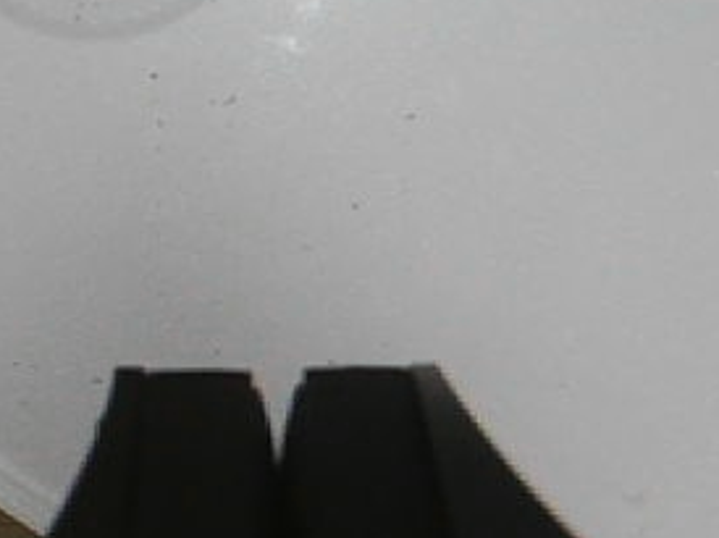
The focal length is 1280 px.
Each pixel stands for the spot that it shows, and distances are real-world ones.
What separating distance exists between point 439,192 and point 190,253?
6.9 cm

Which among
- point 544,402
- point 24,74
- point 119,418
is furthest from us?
point 24,74

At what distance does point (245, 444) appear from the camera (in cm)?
9.7

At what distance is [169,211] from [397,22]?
0.285ft

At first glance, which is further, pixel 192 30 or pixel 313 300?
pixel 192 30

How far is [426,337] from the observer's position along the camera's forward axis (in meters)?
0.33

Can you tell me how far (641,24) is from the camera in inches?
14.59

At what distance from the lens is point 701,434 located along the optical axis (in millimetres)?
330

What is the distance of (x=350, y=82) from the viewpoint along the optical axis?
0.36 m

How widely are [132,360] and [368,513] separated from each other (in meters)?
0.24

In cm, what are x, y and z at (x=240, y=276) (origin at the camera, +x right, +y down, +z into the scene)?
(-3.1, 0.2, 33.6)

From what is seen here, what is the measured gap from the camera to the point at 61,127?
13.67 inches

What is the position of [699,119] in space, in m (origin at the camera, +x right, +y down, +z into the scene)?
(0.094, -0.042, 0.361)

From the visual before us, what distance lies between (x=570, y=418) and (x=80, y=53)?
0.17 m

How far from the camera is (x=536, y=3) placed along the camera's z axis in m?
0.37

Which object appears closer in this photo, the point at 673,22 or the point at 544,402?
the point at 544,402

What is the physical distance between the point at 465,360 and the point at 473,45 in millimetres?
92

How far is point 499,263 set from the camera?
0.34 m

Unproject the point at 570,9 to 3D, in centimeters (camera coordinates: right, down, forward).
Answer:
(6.1, -7.5, 37.1)

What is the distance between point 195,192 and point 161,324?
37 millimetres

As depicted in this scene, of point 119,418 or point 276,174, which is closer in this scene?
point 119,418

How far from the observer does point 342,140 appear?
1.153 ft

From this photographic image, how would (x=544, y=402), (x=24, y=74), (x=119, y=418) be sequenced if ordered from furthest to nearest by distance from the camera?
(x=24, y=74)
(x=544, y=402)
(x=119, y=418)
